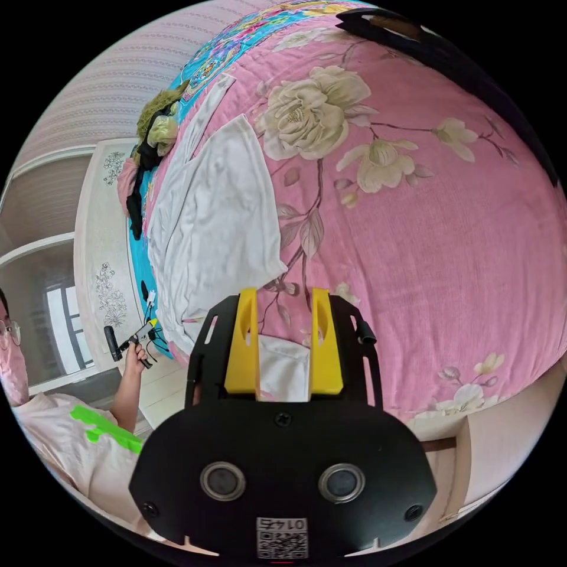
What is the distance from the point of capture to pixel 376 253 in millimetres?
138

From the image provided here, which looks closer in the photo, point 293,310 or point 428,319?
point 428,319

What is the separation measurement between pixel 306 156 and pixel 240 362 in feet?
0.693

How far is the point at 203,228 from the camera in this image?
28.5 cm

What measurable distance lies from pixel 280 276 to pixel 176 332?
446mm

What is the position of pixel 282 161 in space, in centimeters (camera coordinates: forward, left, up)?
(17.7, -0.1, 16.5)

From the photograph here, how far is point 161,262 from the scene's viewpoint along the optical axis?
460 millimetres

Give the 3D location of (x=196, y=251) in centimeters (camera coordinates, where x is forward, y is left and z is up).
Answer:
(30.7, 17.2, 7.6)

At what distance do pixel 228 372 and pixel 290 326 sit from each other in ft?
0.501

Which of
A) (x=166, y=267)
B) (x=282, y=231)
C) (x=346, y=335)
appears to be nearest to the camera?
(x=346, y=335)

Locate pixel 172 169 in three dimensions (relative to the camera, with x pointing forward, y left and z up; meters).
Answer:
(0.328, 0.302, 0.331)

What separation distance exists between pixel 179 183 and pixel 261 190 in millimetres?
281

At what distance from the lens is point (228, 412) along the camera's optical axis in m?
0.045

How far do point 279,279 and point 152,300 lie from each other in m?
0.788

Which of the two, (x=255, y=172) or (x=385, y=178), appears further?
(x=255, y=172)

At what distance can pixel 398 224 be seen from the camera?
119 mm

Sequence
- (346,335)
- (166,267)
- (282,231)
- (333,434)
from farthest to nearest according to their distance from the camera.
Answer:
(166,267) > (282,231) > (346,335) > (333,434)

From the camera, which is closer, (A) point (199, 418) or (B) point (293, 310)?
(A) point (199, 418)

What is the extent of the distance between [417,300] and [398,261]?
1.61 inches

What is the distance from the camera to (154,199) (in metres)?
0.467

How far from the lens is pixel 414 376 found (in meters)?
0.133

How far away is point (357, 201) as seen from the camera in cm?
13.6

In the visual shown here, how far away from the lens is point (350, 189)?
0.449ft
